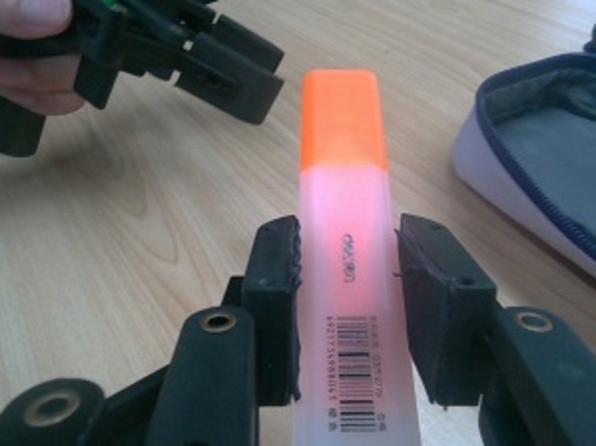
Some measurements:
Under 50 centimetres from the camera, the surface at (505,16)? yes
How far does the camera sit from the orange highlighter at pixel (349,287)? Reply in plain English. I'd say 8.7 centimetres.
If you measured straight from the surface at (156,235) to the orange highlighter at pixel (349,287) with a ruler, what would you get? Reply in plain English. Approximately 15.3 centimetres.
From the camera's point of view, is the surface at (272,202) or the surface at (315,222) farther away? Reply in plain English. I'd go with the surface at (272,202).
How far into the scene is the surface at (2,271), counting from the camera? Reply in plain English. Roughly 21.1 centimetres from the viewpoint.
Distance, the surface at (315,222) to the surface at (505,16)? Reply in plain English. Looks like 34.0 centimetres.
